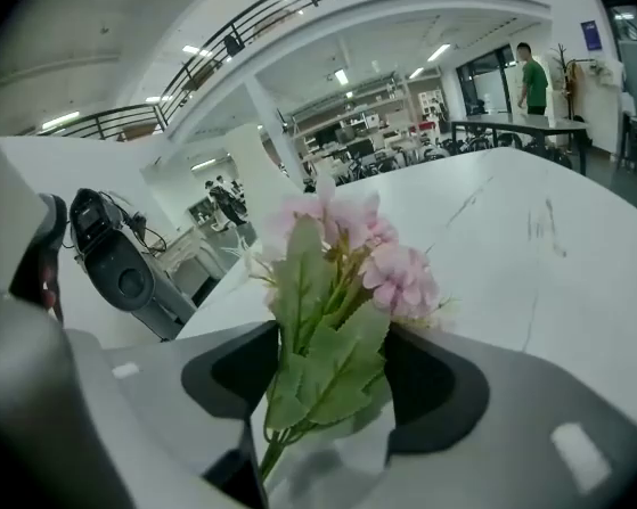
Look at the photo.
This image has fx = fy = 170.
**Need depth of the surface at 293,145 from the camera. I need it in metres. Answer in JSON.**
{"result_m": 2.44}

**Judging from the image, how far is the surface at 264,369 from the surface at 352,170 (metres)? Answer in JSON.**
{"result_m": 2.19}

**distance from camera to the surface at 264,369 (metres)? Answer in JSON.**
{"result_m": 0.09}

**In terms of depth, which comes first from the camera: the surface at 194,241 or the surface at 352,170? Answer in JSON.**
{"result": "surface at 194,241"}

**If you measured straight from the surface at 357,329 to the surface at 293,145 with a ruler, what would you get (metres)? Answer in JSON.**
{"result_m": 2.98}

